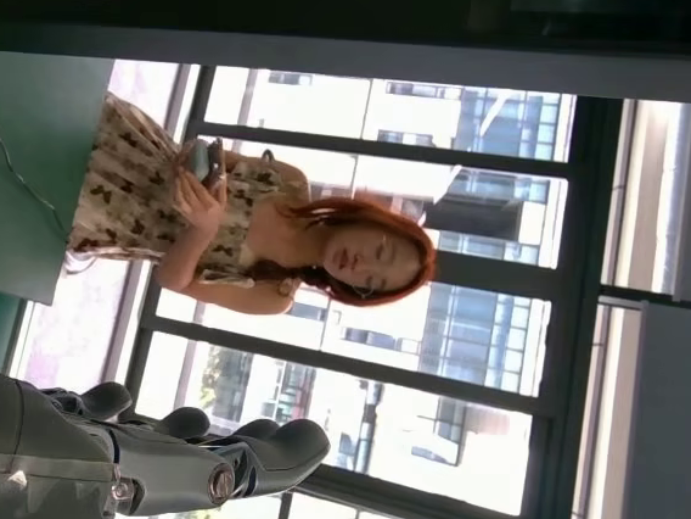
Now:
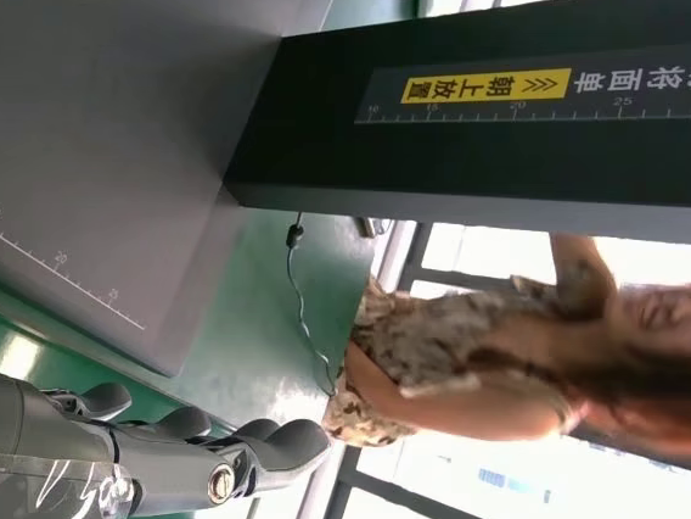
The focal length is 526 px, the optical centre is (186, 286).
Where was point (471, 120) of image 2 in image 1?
out of view
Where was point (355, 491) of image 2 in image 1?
[157, 335]
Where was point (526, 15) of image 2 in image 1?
out of view
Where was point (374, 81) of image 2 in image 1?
out of view
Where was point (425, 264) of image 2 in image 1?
[209, 119]
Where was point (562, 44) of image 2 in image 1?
out of view
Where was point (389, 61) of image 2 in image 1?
out of view
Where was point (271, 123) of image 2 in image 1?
out of view
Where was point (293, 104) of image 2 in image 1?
out of view
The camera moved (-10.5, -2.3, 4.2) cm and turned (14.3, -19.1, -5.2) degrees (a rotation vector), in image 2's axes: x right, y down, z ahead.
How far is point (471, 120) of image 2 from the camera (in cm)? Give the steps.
Same point in image 1: out of view, so can't triangulate
Depth ≈ 31.5 cm
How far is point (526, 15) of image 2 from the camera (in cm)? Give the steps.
Same point in image 1: out of view, so can't triangulate
Depth ≈ 32.9 cm
